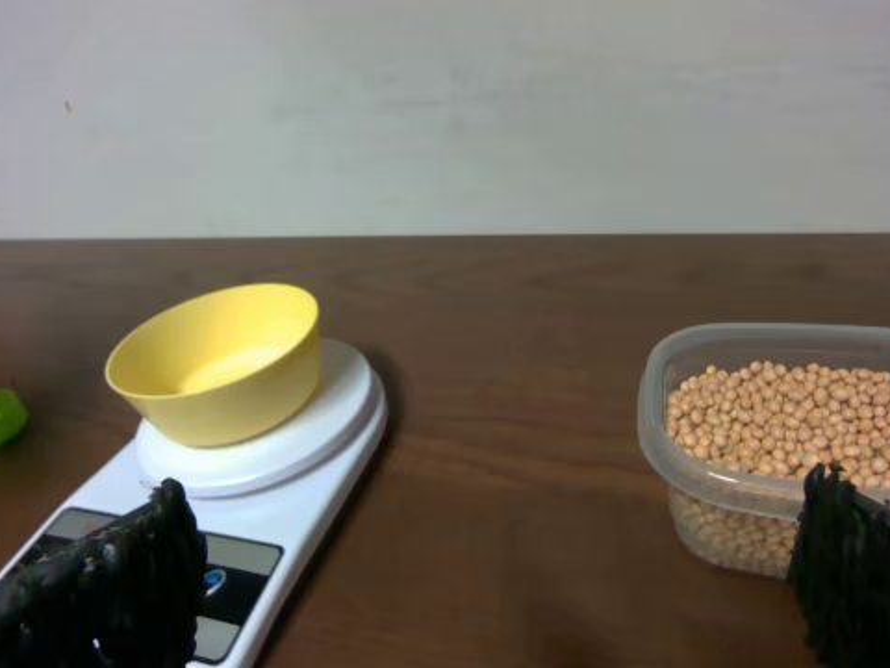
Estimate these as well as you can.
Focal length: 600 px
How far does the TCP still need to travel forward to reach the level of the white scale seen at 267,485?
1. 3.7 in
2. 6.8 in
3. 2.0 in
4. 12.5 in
2
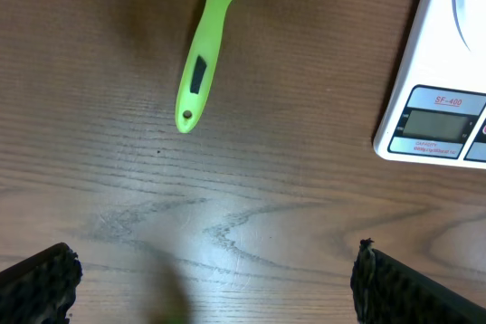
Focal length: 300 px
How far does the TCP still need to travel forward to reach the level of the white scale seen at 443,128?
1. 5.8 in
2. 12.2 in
1
